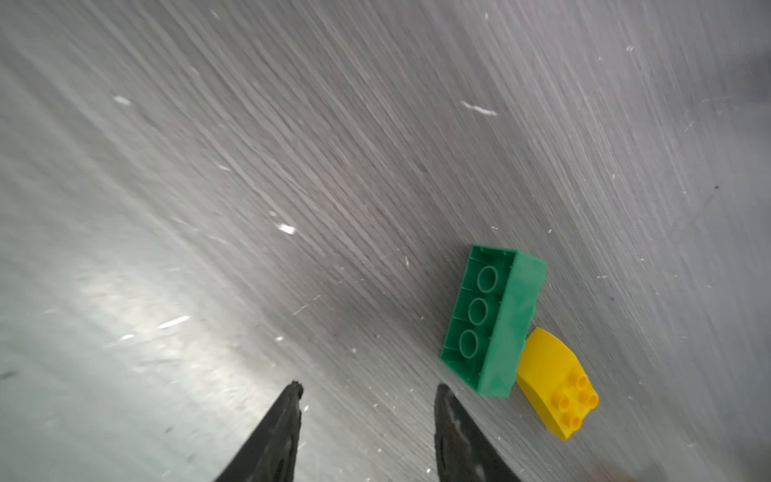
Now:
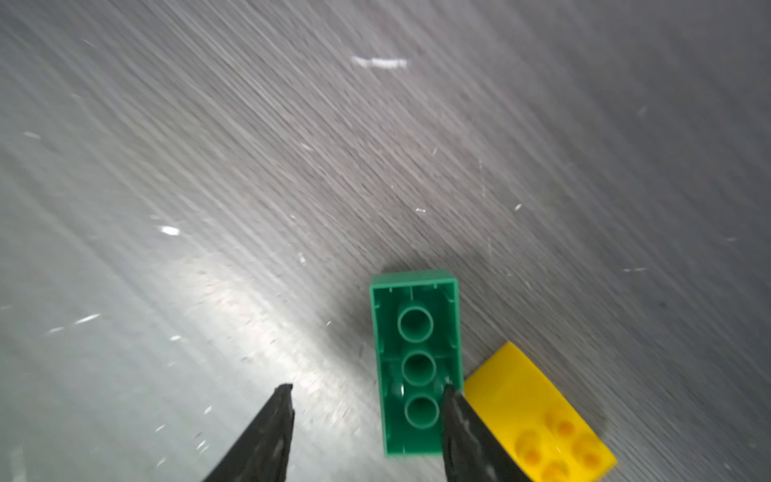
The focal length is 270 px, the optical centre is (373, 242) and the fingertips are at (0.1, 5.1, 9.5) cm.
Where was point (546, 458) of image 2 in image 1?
[571, 403]
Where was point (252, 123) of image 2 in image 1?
[378, 137]
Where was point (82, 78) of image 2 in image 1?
[202, 51]
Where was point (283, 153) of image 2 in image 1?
[401, 168]
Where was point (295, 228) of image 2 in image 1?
[404, 235]
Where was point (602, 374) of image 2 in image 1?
[582, 346]
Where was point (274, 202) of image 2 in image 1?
[389, 211]
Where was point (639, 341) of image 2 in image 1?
[600, 323]
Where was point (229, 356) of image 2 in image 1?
[334, 353]
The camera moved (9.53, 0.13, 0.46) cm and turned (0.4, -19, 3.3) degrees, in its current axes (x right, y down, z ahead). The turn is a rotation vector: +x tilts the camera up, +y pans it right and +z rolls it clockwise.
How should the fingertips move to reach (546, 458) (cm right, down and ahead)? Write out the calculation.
Same point in image 1: (571, 403)
Lens distortion: small
With the camera's turn undone = (571, 403) rotated by (-0.4, 19, -3.3) degrees = (780, 455)
Disparity in x = 780 - 546 = 234 px
Pixels from centre = 780 - 373 = 407 px
Depth = (focal length * move right - pixels from centre * move ahead) / disparity = (270 * 9.53 - 407 * 0.46) / 234 = (2573.1 - 187.22) / 234 = 2385.88 / 234 = 10.2 cm
Right of the camera ~ 6.6 cm
Down from the camera ~ 7.6 cm
From the fingertips = (right, down, depth) - fingertips = (6.6, 7.6, 10.2) - (0.1, 5.1, 9.5) = (6.5, 2.5, 0.7) cm
Between the fingers? no
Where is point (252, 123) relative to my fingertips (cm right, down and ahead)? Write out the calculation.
Same point in image 1: (378, 137)
Lens distortion: small
With the camera's turn undone = (378, 137) rotated by (-0.4, 19, -3.3) degrees = (465, 130)
Disparity in x = 465 - 252 = 213 px
Pixels from centre = 465 - 373 = 92 px
Depth = (focal length * move right - pixels from centre * move ahead) / disparity = (270 * 9.53 - 92 * 0.46) / 213 = (2573.1 - 42.32) / 213 = 2530.78 / 213 = 11.9 cm
Right of the camera ~ -5.3 cm
Down from the camera ~ -4.9 cm
From the fingertips = (right, down, depth) - fingertips = (-5.3, -4.9, 11.9) - (0.1, 5.1, 9.5) = (-5.4, -10.0, 2.4) cm
Between the fingers? no
